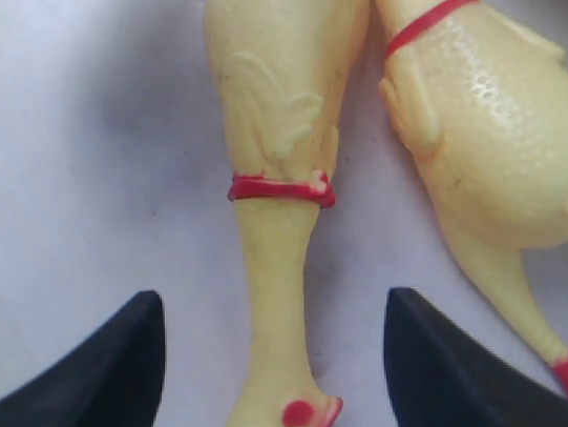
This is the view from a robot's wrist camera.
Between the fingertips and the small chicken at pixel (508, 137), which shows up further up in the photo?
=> the small chicken at pixel (508, 137)
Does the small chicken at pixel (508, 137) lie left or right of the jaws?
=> right
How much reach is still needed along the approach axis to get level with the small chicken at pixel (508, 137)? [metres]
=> 0.11 metres
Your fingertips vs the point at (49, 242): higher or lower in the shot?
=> lower
